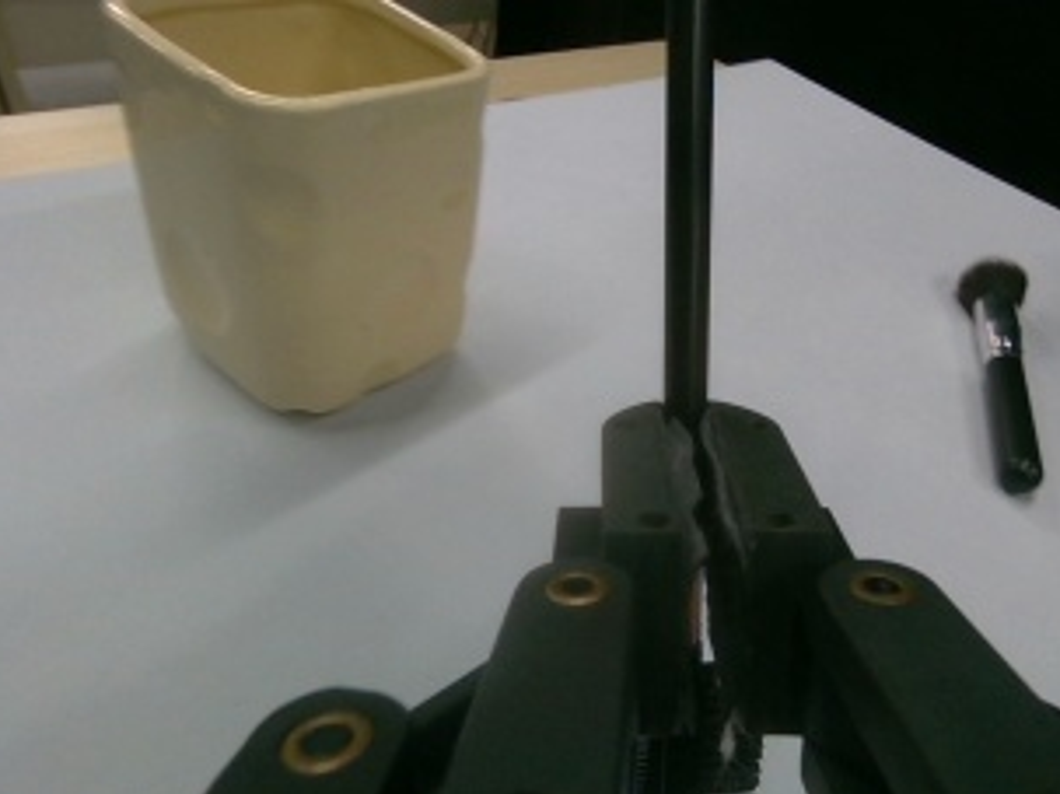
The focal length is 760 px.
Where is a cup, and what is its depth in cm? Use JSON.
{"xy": [306, 194], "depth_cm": 19.0}
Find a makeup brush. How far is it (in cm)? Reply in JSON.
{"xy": [1002, 372], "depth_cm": 34.1}
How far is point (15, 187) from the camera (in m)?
0.305
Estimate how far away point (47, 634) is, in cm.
18.4
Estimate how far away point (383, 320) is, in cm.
23.9
